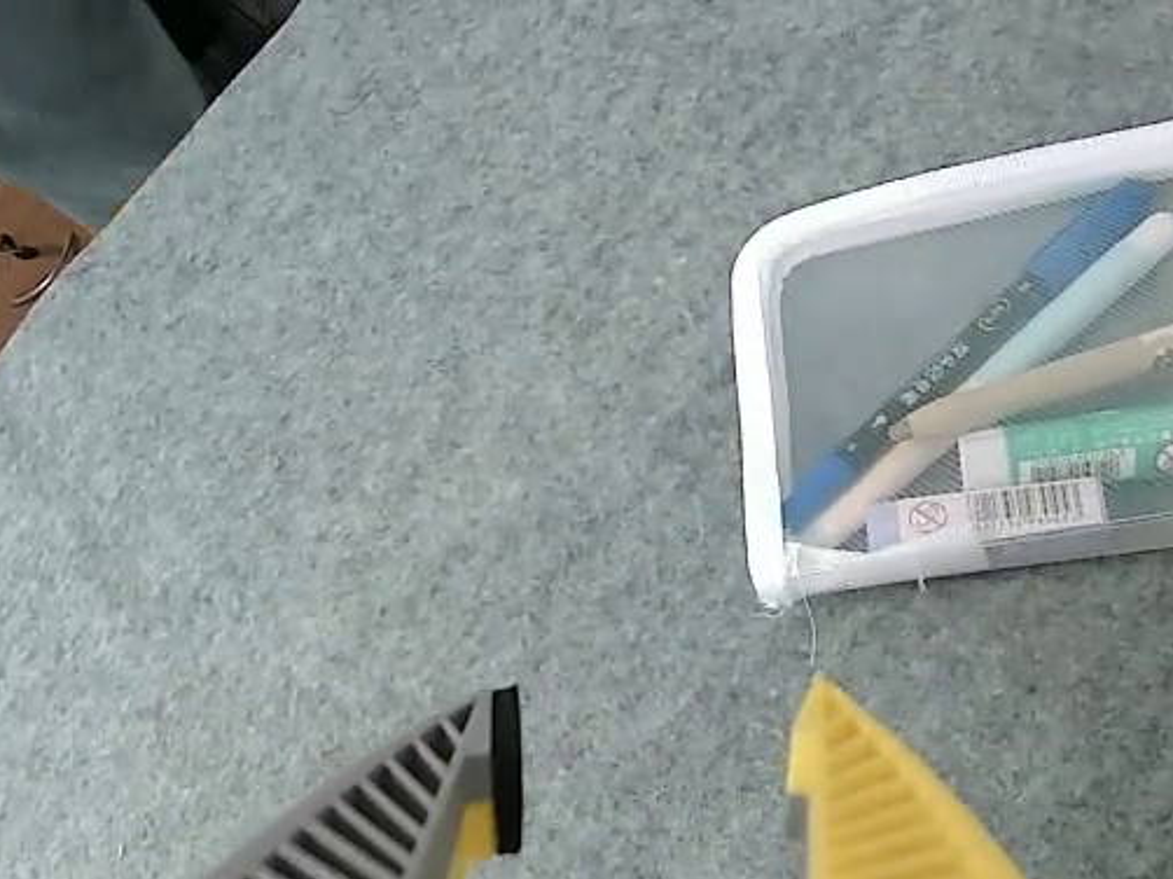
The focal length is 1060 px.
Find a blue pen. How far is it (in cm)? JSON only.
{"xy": [998, 326], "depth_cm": 31.5}
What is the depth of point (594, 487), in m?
0.352
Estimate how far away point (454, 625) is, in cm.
35.8
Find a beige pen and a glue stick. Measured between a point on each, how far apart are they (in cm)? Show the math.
Beige pen: at (1136, 363), depth ≈ 29.7 cm
Glue stick: at (1148, 438), depth ≈ 28.3 cm
Gap in the image plane ≈ 2.3 cm
Depth gap = 29.7 - 28.3 = 1.4 cm
Total distance = √(gap in the image plane² + depth gap²) = √(2.3² + 1.4²) = 2.7 cm
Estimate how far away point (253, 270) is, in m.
0.444
